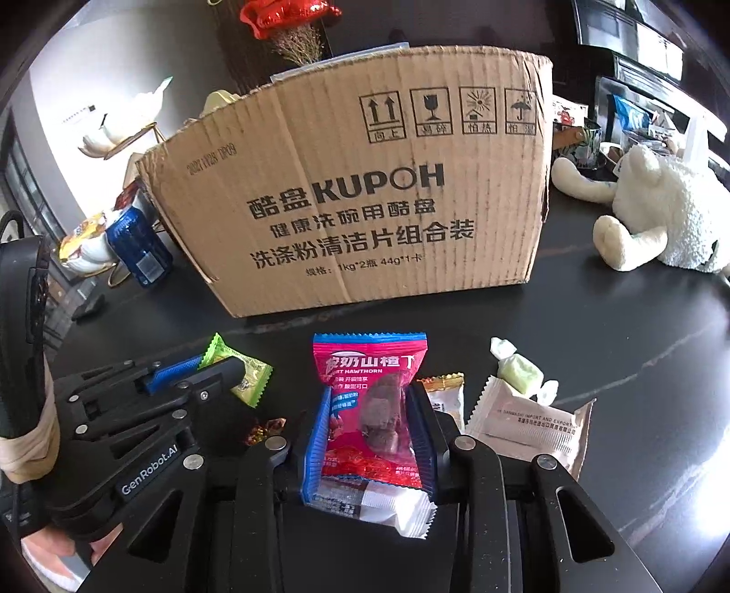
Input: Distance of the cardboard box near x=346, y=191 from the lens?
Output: 0.13 meters
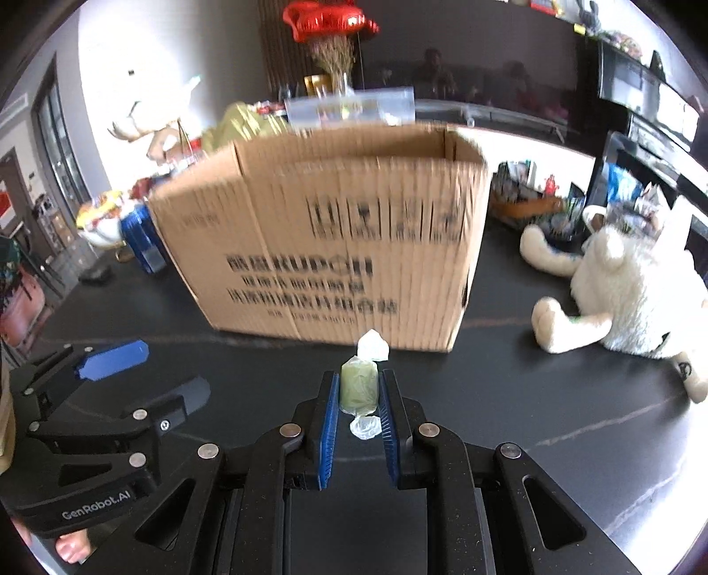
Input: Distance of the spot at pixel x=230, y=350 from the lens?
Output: 0.24 meters
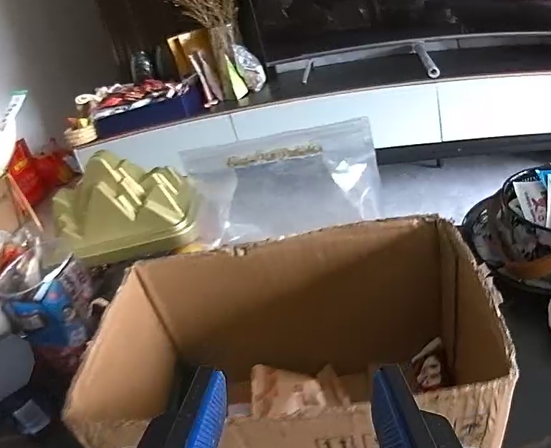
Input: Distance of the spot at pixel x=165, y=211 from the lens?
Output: 0.47 meters
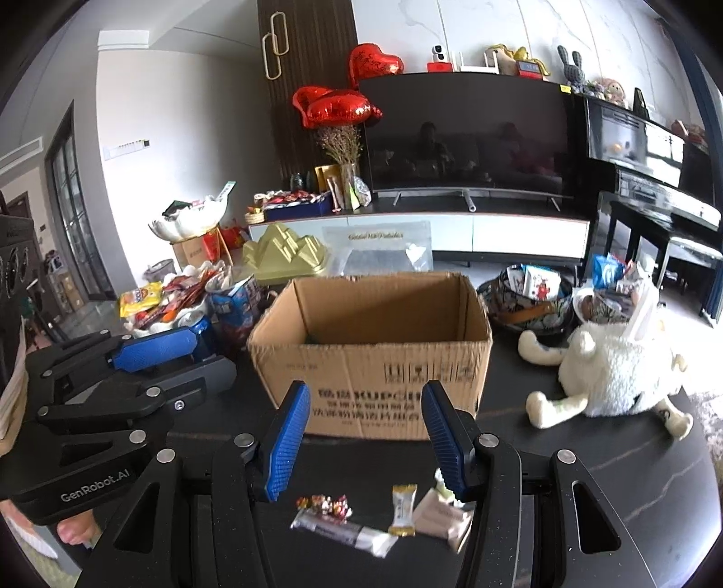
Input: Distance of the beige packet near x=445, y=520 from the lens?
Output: 0.20 meters
